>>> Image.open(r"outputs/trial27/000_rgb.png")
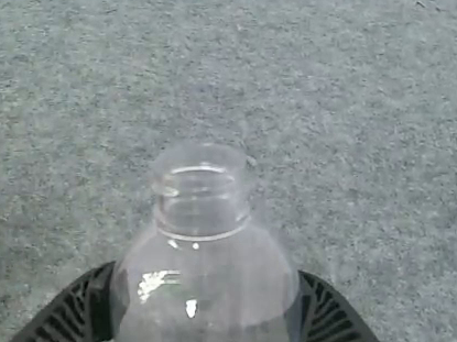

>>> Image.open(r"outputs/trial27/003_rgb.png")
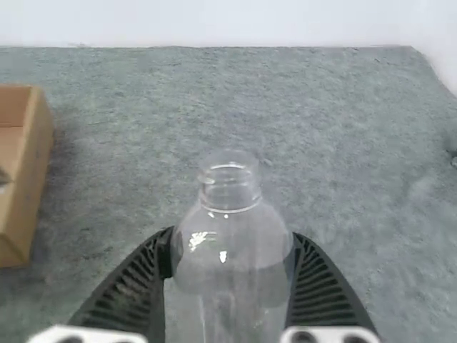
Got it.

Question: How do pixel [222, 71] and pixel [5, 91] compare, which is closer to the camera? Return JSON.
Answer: {"estimate": "pixel [5, 91]"}

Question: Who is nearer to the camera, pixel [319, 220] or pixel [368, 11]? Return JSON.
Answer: {"estimate": "pixel [319, 220]"}

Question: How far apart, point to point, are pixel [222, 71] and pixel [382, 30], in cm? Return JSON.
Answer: {"estimate_cm": 29.1}

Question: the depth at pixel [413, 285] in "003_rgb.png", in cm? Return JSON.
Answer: {"estimate_cm": 29.0}

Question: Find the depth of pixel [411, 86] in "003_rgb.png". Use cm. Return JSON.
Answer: {"estimate_cm": 49.6}

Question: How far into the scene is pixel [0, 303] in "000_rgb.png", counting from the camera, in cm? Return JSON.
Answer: {"estimate_cm": 25.8}

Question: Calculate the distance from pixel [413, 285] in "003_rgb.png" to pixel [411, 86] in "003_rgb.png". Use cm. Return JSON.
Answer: {"estimate_cm": 33.0}

